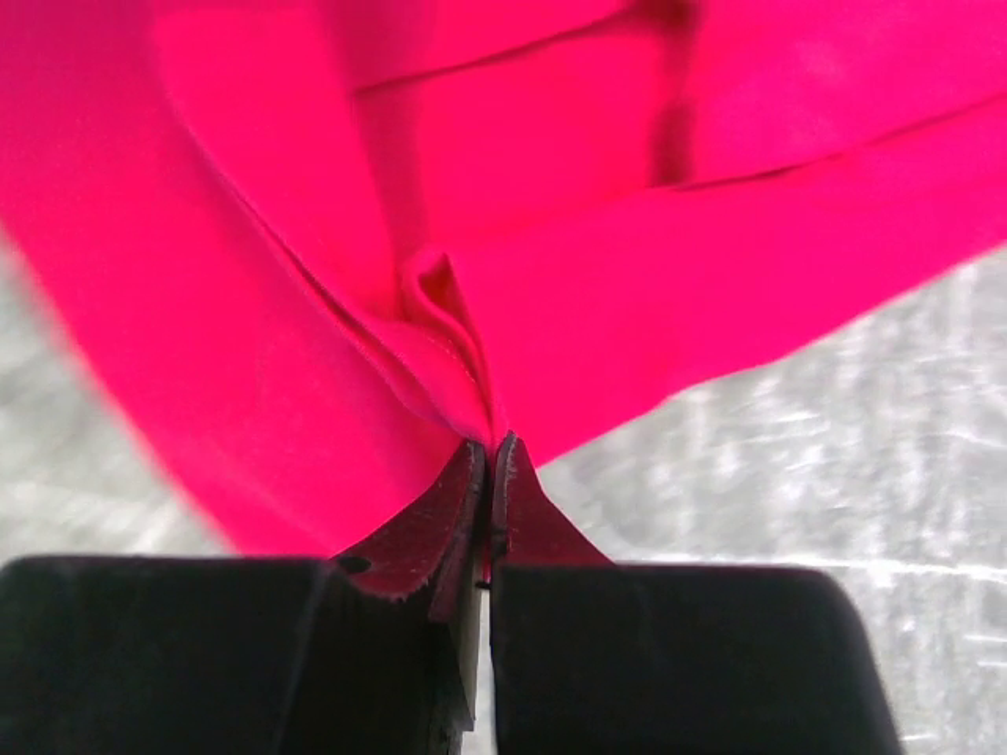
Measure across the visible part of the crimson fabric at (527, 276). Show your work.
True size ≈ 35.4 cm
Edge pixels: (38, 276), (932, 276)
Apparent size = 932 − 38 = 894 px
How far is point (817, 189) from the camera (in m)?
0.249
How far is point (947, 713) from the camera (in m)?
0.372
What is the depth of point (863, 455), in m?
0.304
